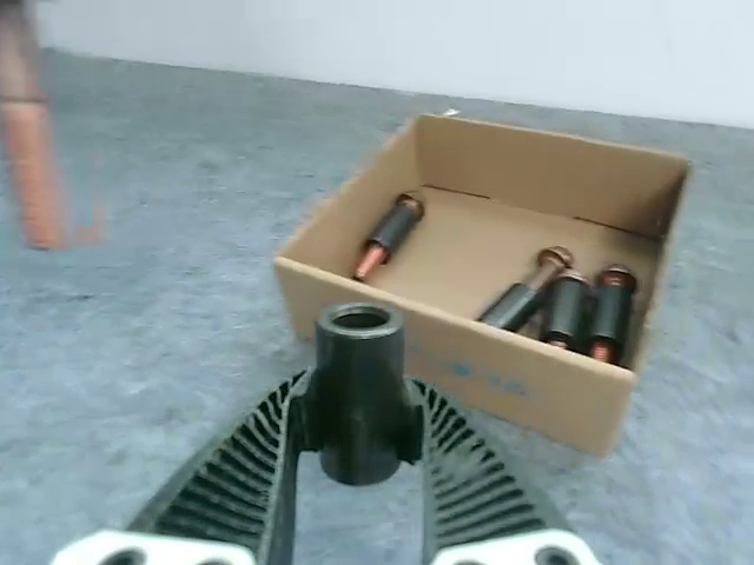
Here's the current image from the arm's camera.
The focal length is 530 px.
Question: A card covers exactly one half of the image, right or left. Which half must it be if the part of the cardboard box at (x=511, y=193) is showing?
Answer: Left.

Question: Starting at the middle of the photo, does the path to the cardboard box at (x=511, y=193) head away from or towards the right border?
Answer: Towards.

